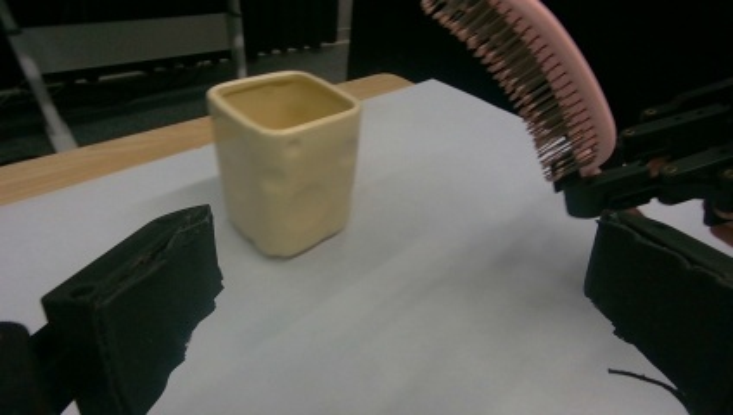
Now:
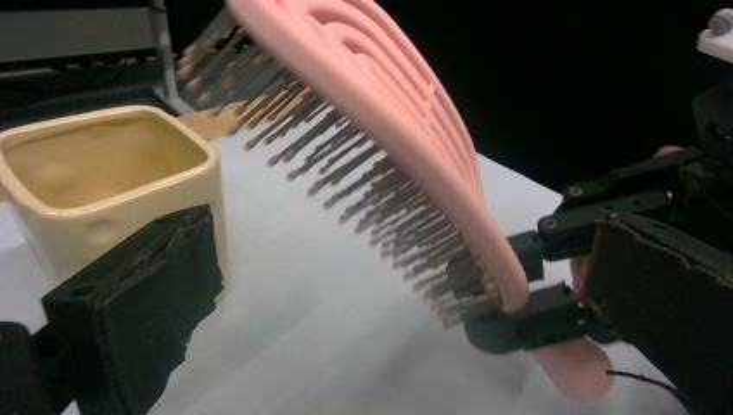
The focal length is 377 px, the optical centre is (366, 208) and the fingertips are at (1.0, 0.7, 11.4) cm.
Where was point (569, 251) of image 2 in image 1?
[644, 154]
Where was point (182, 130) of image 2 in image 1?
[328, 87]
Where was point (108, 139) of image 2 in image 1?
[272, 96]
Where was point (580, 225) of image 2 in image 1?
[655, 131]
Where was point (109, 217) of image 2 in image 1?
[300, 138]
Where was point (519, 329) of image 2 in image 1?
[605, 194]
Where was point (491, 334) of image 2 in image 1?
[584, 200]
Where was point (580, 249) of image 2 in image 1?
[652, 153]
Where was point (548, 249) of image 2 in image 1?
[627, 152]
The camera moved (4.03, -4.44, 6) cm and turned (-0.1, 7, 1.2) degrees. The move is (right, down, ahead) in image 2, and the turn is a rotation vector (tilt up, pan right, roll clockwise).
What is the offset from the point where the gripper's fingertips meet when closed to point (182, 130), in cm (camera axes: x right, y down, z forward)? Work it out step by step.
In image 1: (328, 87)
Lens distortion: small
Corrected for the turn = (328, 87) rotated by (0.1, -7, -1.2) degrees = (278, 85)
Shift in x = 278 - 182 = 96 px
Pixels from centre = 278 - 366 = -88 px
Depth = (focal length * move right - pixels from centre * move ahead) / shift = (377 * 4.03 - (-88) * 6) / 96 = (1519.31 - (-528)) / 96 = 2047.31 / 96 = 21.3 cm
Right of the camera = (x - centre x) * depth / focal length = (182 - 366) * 21.3 / 377 = -10.4 cm
Down from the camera = (y - centre y) * depth / focal length = (130 - 208) * 21.3 / 377 = -4.4 cm
From the fingertips = (right, down, depth) - fingertips = (-10.4, -4.4, 21.3) - (1.0, 0.7, 11.4) = (-11.4, -5.1, 9.9) cm
Between the fingers? no
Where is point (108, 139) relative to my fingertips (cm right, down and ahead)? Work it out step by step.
In image 1: (272, 96)
Lens distortion: small
Corrected for the turn = (272, 96) rotated by (0.1, -7, -1.2) degrees = (219, 93)
Shift in x = 219 - 108 = 111 px
Pixels from centre = 219 - 366 = -147 px
Depth = (focal length * move right - pixels from centre * move ahead) / shift = (377 * 4.03 - (-147) * 6) / 111 = (1519.31 - (-882)) / 111 = 2401.31 / 111 = 21.6 cm
Right of the camera ~ -15.0 cm
Down from the camera ~ -4.0 cm
From the fingertips = (right, down, depth) - fingertips = (-15.0, -4.0, 21.6) - (1.0, 0.7, 11.4) = (-16.0, -4.7, 10.2) cm
Between the fingers? no
